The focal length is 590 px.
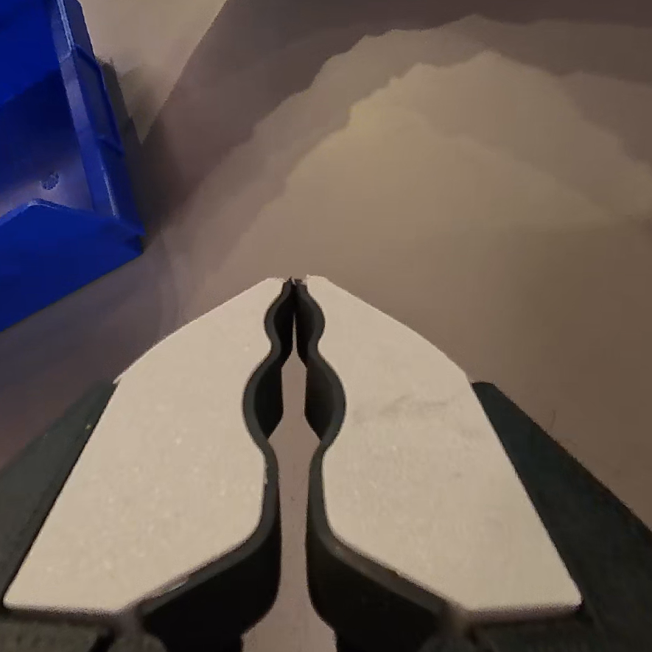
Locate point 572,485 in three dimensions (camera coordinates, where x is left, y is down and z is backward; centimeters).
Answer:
(-3.2, 2.1, -7.9)

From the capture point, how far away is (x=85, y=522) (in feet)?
0.230

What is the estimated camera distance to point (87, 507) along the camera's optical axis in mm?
72

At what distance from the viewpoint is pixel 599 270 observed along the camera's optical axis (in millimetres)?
292

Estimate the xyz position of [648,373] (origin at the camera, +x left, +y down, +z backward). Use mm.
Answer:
(-145, 22, -276)

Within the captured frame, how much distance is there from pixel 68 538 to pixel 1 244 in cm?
28.3

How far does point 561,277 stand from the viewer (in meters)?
0.297

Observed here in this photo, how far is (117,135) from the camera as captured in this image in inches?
14.83

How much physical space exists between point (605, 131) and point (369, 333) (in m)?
0.260

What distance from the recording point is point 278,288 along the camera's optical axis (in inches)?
4.68

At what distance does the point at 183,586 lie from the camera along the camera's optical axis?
0.064 m

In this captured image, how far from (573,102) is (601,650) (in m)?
0.312

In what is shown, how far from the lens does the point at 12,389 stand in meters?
0.392

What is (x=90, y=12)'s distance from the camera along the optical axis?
1.487ft

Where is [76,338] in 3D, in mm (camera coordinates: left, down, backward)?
(165, 9, -384)
